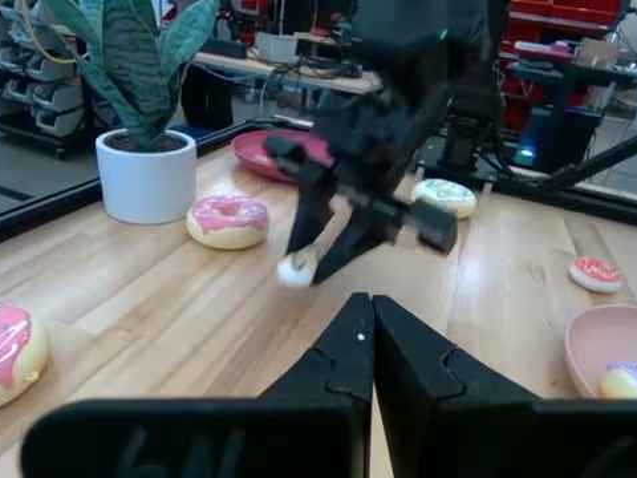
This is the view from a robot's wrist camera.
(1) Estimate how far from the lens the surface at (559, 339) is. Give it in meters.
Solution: 0.357 meters
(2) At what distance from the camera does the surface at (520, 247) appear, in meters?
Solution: 0.507 meters
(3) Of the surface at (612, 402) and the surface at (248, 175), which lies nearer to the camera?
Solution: The surface at (612, 402)
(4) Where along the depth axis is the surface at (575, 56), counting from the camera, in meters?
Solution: 2.898 meters
